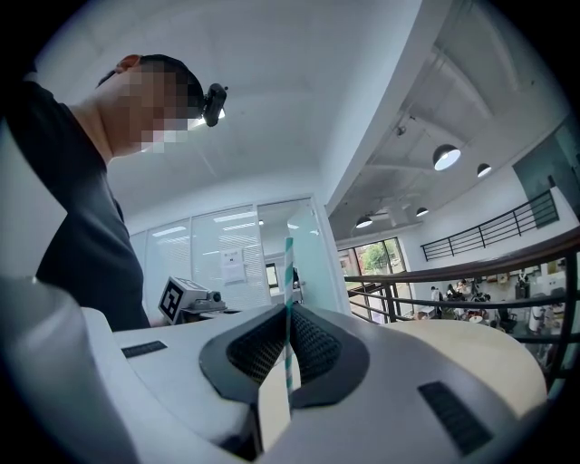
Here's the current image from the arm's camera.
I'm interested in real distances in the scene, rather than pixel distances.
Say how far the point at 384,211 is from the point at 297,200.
About 3.40 meters
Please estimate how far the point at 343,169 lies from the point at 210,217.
About 1.99 meters
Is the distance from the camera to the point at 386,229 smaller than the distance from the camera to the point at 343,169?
No
